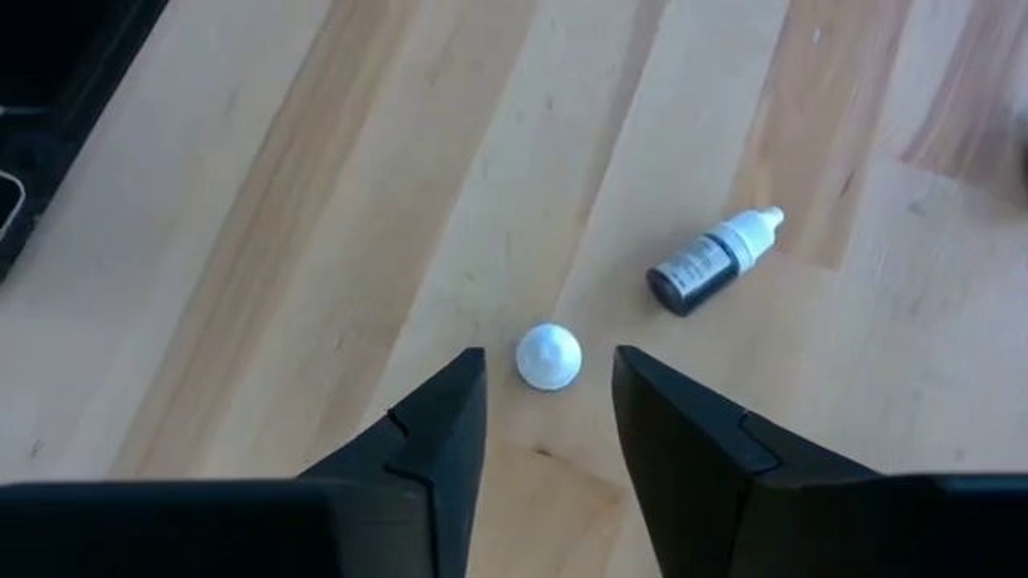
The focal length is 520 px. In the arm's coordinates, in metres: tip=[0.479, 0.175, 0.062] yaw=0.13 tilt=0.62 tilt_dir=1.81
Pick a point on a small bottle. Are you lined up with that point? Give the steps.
Small bottle: pixel (723, 254)
Spot straight below the gripper: (556, 391)
Gap right in the image ~ 0.053 m
Gap up in the image ~ 0.042 m
Image right, in the arm's axes = (cos(yaw), sin(yaw)) = (cos(0.13), sin(0.13)) = (0.992, 0.130)
Image up, in the arm's axes = (-sin(yaw), cos(yaw)) = (-0.130, 0.992)
Move = gap right * image right + gap up * image up = 0.053 * (0.992, 0.130) + 0.042 * (-0.130, 0.992) = (0.047, 0.049) m
Goal = tip + move = (0.479, 0.175) + (0.047, 0.049) = (0.526, 0.224) m
Length of the move = sqrt(0.047**2 + 0.049**2) = 0.068 m
Lined up (within 0.02 m)? 0.068 >= 0.02, so no
